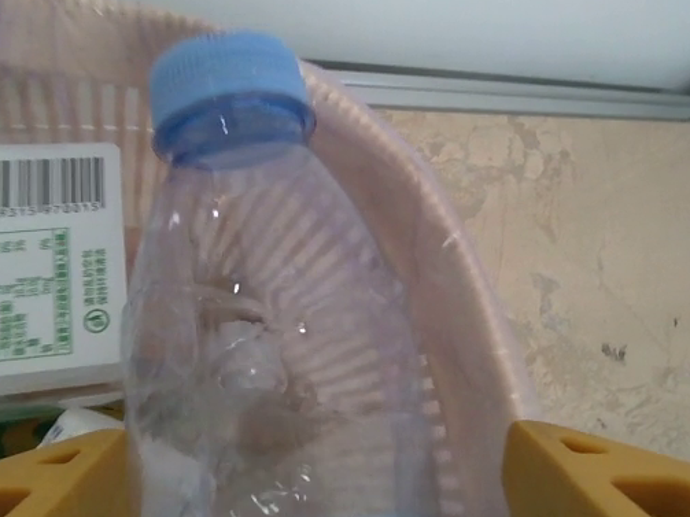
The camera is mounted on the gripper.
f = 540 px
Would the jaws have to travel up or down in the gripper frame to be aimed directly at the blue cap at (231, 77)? To aim directly at the blue cap at (231, 77), the end effector must shift, in its own frame, up.
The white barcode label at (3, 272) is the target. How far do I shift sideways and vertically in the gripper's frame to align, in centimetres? Go 6 centimetres to the left and 2 centimetres up.
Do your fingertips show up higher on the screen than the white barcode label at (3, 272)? No.
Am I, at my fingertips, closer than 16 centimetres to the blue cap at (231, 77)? yes
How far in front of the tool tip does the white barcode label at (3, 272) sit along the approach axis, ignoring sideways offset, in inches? 1 inch from the fingertips.
